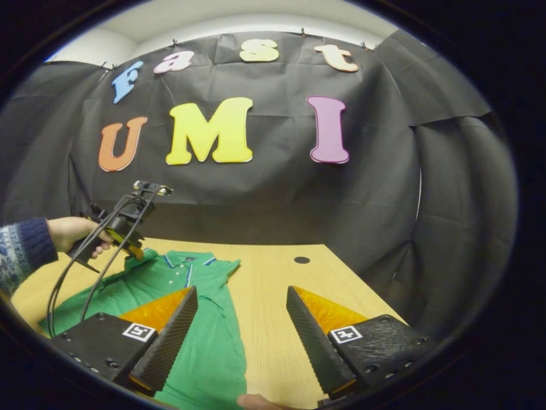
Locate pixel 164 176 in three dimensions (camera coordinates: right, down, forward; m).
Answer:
(-0.421, -0.133, 0.613)

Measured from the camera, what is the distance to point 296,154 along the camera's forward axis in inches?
24.78

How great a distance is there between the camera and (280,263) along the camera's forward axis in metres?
0.558

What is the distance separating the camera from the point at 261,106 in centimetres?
61.3

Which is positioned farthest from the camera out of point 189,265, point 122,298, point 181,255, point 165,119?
point 165,119

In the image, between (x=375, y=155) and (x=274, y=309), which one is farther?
(x=375, y=155)

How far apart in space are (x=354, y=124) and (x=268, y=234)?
61.0 centimetres

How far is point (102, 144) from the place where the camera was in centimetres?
55.4

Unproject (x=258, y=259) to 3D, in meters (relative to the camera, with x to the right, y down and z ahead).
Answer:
(-0.044, 0.205, 0.575)

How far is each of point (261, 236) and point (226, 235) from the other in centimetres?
14.1

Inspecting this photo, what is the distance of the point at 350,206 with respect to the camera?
669mm

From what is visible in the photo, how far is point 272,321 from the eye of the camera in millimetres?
297

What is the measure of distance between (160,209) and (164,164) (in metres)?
0.207

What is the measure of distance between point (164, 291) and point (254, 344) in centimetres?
25.6

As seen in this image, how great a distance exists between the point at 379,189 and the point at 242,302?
2.150 feet

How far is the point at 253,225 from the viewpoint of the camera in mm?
685

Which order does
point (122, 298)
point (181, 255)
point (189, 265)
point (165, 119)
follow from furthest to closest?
point (165, 119) > point (181, 255) > point (189, 265) > point (122, 298)

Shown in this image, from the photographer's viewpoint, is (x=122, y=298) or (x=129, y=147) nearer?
(x=122, y=298)

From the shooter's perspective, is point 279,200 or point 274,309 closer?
point 274,309

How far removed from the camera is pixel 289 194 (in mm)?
662

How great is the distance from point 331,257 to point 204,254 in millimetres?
444

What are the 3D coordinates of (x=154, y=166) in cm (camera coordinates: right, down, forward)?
(-46.8, -18.2, 60.4)

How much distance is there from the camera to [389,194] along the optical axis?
63.6 centimetres
